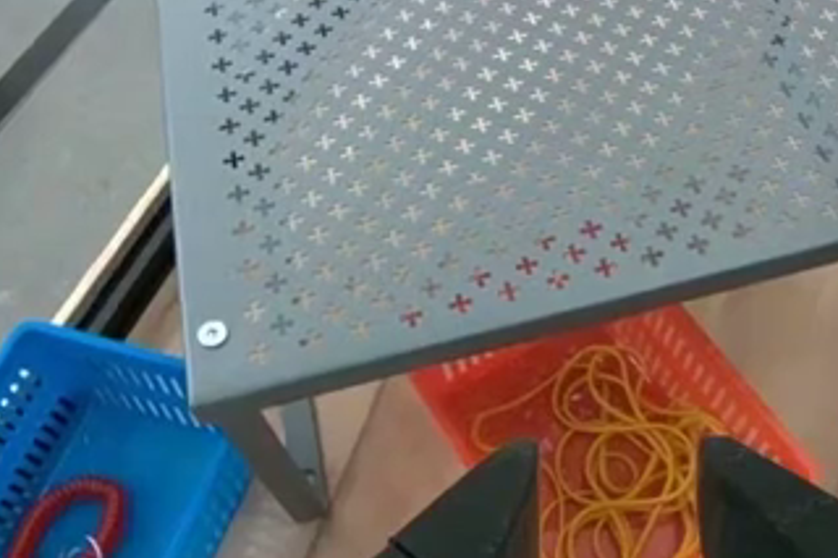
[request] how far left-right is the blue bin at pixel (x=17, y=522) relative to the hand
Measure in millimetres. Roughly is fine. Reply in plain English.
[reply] I'd say 239 millimeters to the left.
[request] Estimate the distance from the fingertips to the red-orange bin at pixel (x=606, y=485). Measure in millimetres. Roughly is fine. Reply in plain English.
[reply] About 261 millimeters from the red-orange bin at pixel (x=606, y=485).
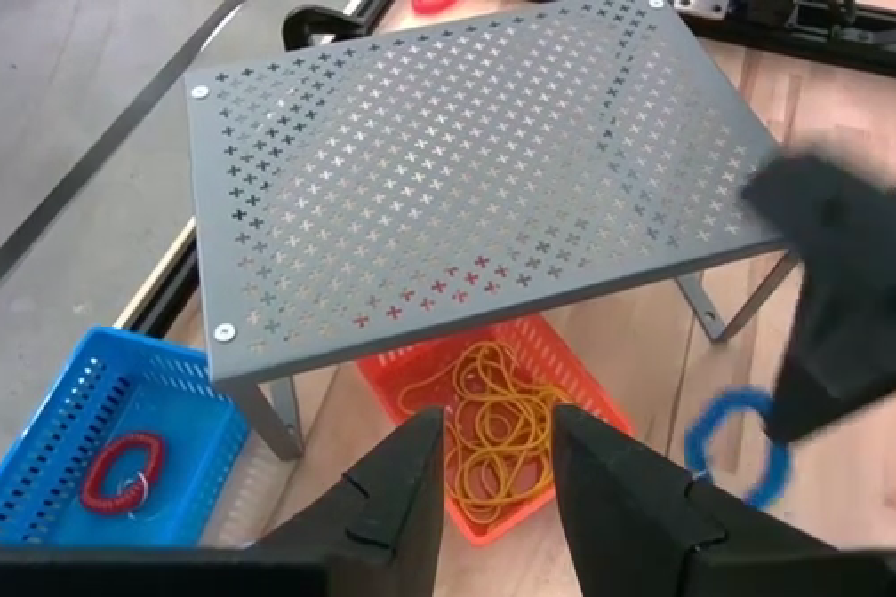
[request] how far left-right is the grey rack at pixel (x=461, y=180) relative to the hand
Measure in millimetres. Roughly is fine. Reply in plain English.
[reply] I'd say 4 millimeters to the left.
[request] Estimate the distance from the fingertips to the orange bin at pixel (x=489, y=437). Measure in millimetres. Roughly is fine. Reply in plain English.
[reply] About 260 millimeters from the orange bin.
